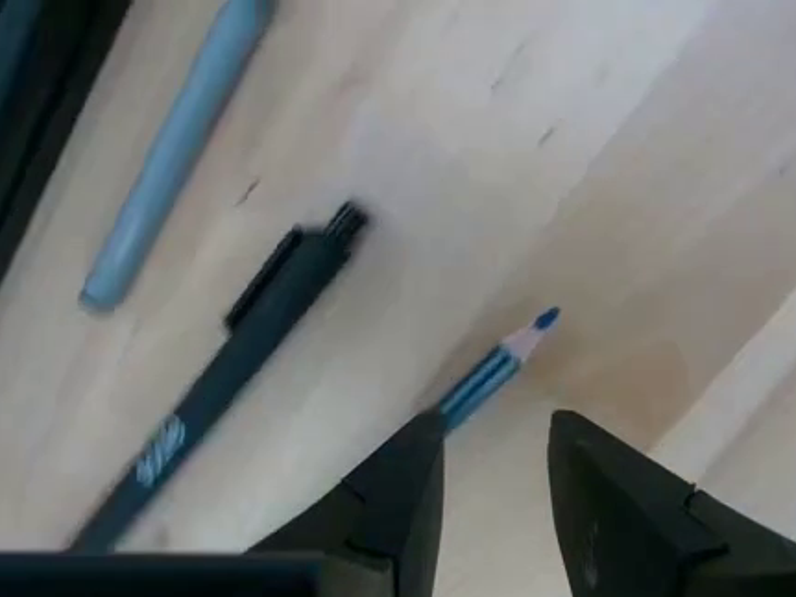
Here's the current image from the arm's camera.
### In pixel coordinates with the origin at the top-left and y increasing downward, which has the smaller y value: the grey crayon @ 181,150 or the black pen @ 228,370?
the grey crayon

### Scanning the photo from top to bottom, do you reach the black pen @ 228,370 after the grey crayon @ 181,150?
yes

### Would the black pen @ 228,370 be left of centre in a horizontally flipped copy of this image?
no

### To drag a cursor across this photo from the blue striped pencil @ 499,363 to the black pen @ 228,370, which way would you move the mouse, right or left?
left

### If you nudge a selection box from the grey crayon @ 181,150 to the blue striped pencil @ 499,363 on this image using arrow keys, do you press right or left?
right

